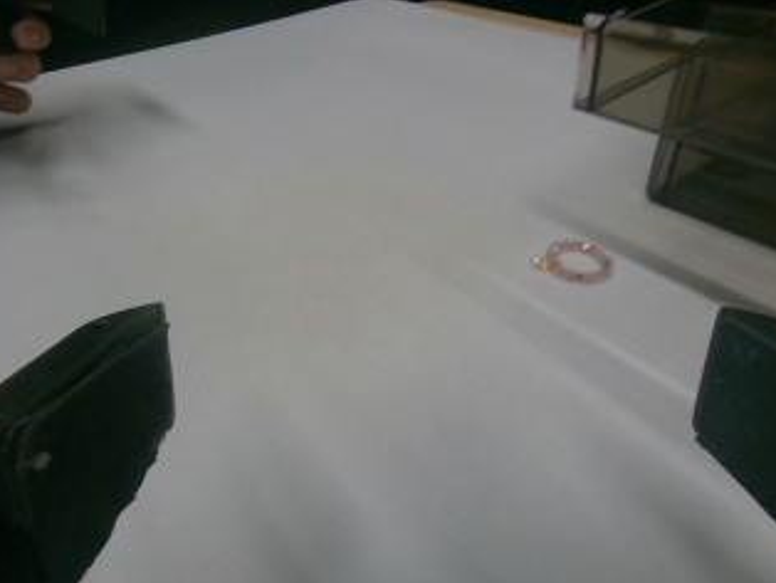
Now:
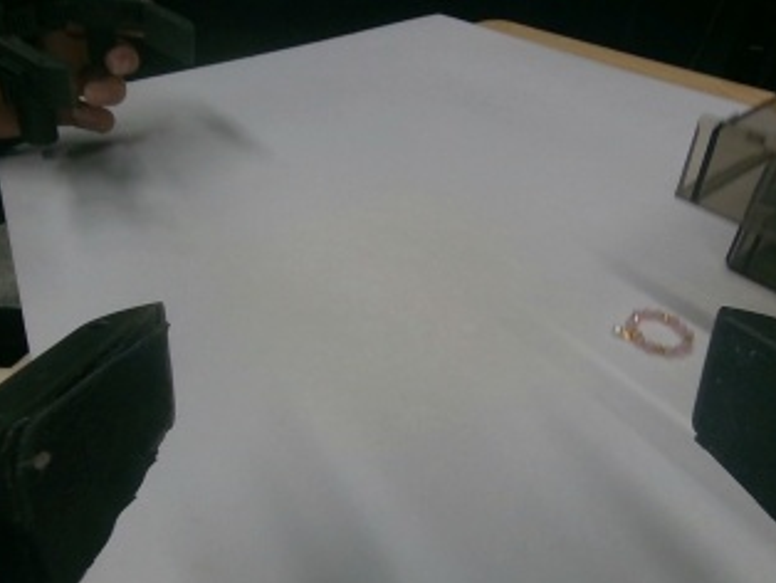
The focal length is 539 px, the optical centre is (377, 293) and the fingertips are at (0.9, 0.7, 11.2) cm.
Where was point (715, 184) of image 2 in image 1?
[611, 94]
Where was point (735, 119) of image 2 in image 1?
[622, 23]
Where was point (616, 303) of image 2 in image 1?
[535, 237]
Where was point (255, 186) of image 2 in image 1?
[178, 158]
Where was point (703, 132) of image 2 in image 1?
[589, 36]
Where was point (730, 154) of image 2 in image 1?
[622, 68]
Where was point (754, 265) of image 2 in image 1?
[674, 195]
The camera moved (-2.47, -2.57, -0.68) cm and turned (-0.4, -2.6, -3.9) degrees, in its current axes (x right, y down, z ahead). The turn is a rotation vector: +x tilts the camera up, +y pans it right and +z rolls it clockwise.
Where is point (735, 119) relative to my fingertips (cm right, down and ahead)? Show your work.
Match in image 1: (622, 23)
Lens distortion: small
Corrected for the turn = (622, 23) rotated by (0.4, 2.6, 3.9) degrees = (672, 31)
Shift in y = 31 - 119 = -88 px
Pixels from centre = 31 - 293 = -262 px
Depth = (focal length × move down - pixels from centre × move ahead) / shift = (539 × (-2.57) - (-262) × (-0.68)) / (-88) = (-1385.23 - 178.16) / (-88) = -1563.39 / (-88) = 17.8 cm
Right of the camera ≈ 12.0 cm
Down from the camera ≈ -5.8 cm
From the fingertips = (right, down, depth) - fingertips = (12.0, -5.8, 17.8) - (0.9, 0.7, 11.2) = (11.1, -6.5, 6.6) cm
Between the fingers? no
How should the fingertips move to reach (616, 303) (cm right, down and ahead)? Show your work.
Match in image 1: (535, 237)
Lens distortion: small
Corrected for the turn = (535, 237) rotated by (0.4, 2.6, 3.9) degrees = (566, 244)
Shift in y = 244 - 303 = -59 px
Pixels from centre = 244 - 293 = -49 px
Depth = (focal length × move down - pixels from centre × move ahead) / shift = (539 × (-2.57) - (-49) × (-0.68)) / (-59) = (-1385.23 - 33.32) / (-59) = -1418.55 / (-59) = 24.0 cm
Right of the camera = (x - centre x) × depth / focal length = (616 - 377) × 24.0 / 539 = 10.6 cm
Down from the camera = (y - centre y) × depth / focal length = (303 - 293) × 24.0 / 539 = 0.4 cm
From the fingertips = (right, down, depth) - fingertips = (10.6, 0.4, 24.0) - (0.9, 0.7, 11.2) = (9.7, -0.3, 12.8) cm
Between the fingers? no
